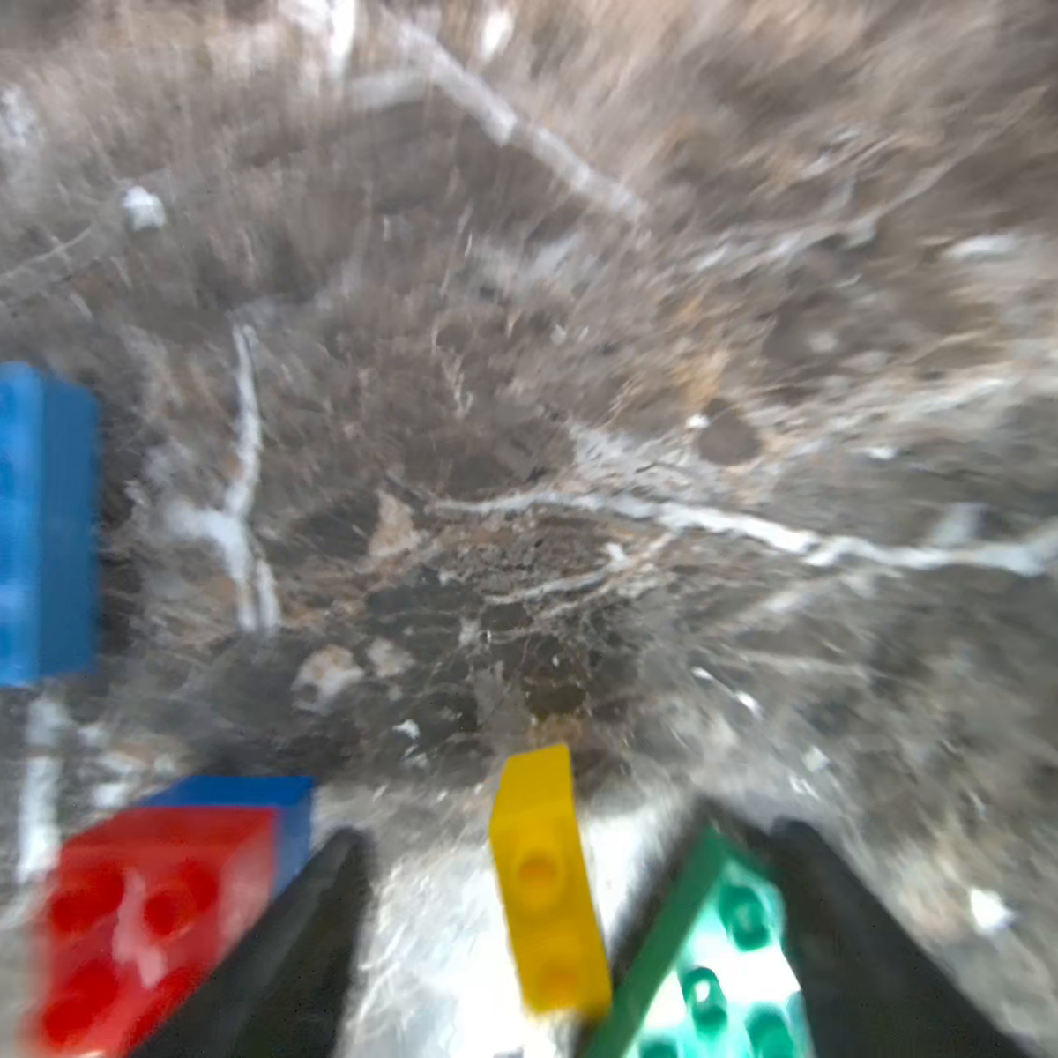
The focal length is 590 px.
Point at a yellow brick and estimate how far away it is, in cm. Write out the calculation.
Pixel: (545, 881)
Opposite edges: (501, 896), (588, 880)
Span in pixels = √((588 − 501)² + (896 − 880)²) = 88 px
Physical span ≈ 1.5 cm
Distance = focal length × physical span ÷ span in pixels = 590 × 1.5 ÷ 88 = 10.1 cm
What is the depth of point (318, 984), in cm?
7.8
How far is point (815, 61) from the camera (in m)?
0.158
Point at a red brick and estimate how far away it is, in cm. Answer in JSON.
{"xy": [144, 897], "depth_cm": 10.2}
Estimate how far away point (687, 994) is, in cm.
11.8
